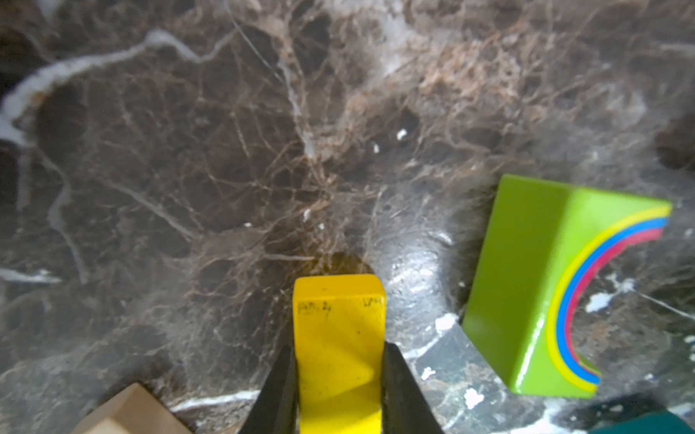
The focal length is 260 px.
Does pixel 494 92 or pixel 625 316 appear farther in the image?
pixel 625 316

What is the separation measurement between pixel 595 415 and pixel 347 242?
14.2 cm

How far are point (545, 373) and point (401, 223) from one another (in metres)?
0.057

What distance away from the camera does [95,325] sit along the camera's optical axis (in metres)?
0.090

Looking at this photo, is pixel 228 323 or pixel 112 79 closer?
pixel 112 79

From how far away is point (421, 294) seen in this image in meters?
0.100

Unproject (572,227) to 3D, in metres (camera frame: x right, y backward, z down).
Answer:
(0.056, -0.067, 0.002)

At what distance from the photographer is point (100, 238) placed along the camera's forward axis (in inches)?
3.28

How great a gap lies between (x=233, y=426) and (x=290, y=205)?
0.091 meters

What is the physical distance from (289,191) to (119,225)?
57mm

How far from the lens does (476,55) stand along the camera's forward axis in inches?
3.21

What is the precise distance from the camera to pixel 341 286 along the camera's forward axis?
8.6 cm

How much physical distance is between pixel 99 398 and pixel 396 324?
0.118 meters

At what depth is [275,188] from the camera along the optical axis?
8.5cm

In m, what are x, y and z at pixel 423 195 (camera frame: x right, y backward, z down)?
(0.026, -0.091, -0.007)

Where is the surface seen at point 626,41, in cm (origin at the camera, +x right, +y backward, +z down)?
(8.9, -8.5, -5.3)

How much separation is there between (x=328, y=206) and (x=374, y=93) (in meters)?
0.037

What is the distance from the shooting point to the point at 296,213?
8.8 centimetres

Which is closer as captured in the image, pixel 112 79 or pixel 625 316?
pixel 112 79

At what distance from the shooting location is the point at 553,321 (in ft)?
0.241

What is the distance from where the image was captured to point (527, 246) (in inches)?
3.04
